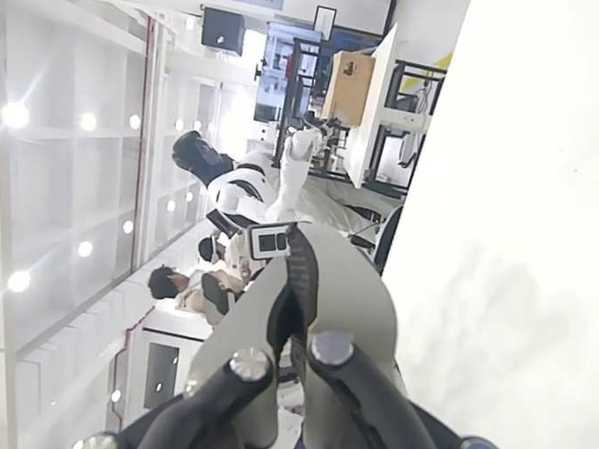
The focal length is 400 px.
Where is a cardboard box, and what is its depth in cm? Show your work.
Position in the image: (349, 84)
Edge pixels: (340, 120), (355, 53)
Size in the image = √((355 − 340)² + (120 − 53)²) = 69 px
Real size ≈ 26.7 cm
Distance = focal length × real size / size in the image = 400 × 26.7 / 69 = 154.8 cm
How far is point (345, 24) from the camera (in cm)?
446.5
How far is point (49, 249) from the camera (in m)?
3.845
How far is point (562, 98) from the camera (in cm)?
28.7
